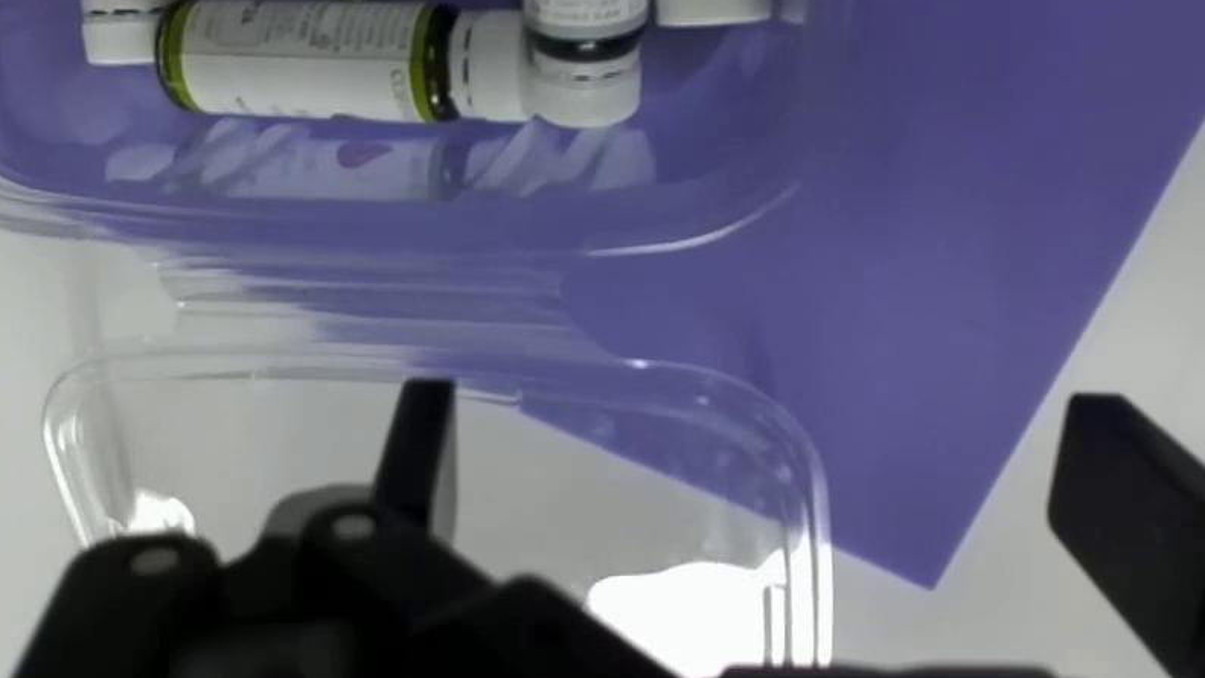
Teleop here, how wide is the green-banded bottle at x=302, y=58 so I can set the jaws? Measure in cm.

It's about 2.3 cm across.

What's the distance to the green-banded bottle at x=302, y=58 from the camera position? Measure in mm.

I'd say 225 mm.

